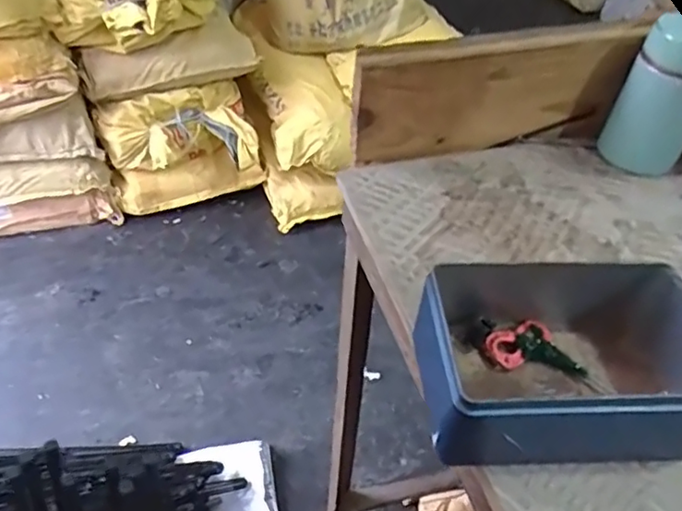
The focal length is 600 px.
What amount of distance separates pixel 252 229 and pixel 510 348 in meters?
1.374

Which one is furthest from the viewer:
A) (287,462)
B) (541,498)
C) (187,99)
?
(187,99)

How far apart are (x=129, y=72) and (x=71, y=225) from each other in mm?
497

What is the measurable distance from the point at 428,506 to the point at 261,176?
1020 millimetres

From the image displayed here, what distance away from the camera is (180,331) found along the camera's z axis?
4.718 ft

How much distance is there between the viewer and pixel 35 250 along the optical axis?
5.485 ft

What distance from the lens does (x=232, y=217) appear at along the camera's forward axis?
5.705 ft

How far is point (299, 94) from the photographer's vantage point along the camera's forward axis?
157.3cm

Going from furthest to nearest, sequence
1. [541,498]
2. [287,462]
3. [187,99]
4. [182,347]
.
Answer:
[187,99] → [182,347] → [287,462] → [541,498]

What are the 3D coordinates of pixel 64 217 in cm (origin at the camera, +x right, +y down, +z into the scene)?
(-78.4, -10.8, 166.8)

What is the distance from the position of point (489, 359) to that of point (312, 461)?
0.876m

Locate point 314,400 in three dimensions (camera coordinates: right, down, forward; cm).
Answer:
(-5.8, 31.4, 128.7)

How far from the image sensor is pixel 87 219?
169.1 cm

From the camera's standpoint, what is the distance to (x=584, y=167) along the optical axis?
1.751 feet

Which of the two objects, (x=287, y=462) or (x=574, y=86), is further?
(x=287, y=462)

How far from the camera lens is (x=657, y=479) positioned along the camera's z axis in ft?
1.072

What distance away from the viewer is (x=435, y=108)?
0.495 meters

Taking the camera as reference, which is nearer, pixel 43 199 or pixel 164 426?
pixel 164 426

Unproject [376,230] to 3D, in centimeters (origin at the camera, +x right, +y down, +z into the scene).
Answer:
(2.7, -1.9, 45.1)

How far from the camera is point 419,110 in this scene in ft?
1.618

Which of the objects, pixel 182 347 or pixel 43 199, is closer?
pixel 182 347

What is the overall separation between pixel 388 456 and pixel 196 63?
1062 mm

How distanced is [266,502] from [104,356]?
574 mm
